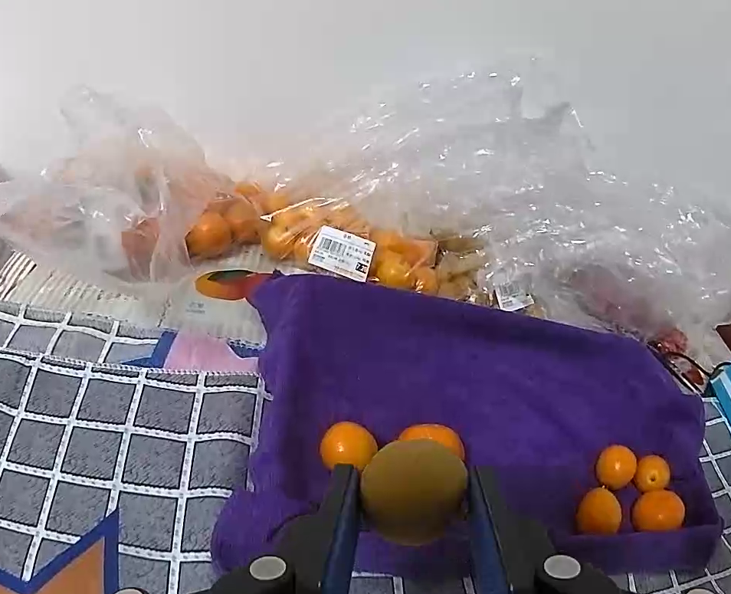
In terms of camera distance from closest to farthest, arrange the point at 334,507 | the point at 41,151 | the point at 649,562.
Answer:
the point at 334,507 → the point at 649,562 → the point at 41,151

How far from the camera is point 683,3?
342mm

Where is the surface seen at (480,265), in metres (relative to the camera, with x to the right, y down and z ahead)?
(0.103, -0.029, 0.416)

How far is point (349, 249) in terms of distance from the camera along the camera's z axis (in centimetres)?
40.7

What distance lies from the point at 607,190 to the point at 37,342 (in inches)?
18.21

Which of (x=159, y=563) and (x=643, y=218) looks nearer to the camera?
(x=159, y=563)

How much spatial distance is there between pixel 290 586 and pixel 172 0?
18.48 inches

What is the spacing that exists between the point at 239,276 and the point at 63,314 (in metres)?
0.153

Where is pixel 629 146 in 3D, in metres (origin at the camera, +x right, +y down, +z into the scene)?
(0.289, -0.180, 0.453)

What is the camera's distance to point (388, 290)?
366 millimetres

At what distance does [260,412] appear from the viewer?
0.946ft

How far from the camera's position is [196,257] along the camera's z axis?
1.316ft

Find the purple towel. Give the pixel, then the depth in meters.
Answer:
[497, 379], 0.360 meters

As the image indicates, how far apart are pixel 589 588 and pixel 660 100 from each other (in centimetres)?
53.3

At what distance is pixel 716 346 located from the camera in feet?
1.734

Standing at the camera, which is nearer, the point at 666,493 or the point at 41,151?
the point at 666,493

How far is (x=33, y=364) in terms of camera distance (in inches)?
10.53

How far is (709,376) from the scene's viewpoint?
435 mm

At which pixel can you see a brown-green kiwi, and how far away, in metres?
[414,490], 0.100 metres
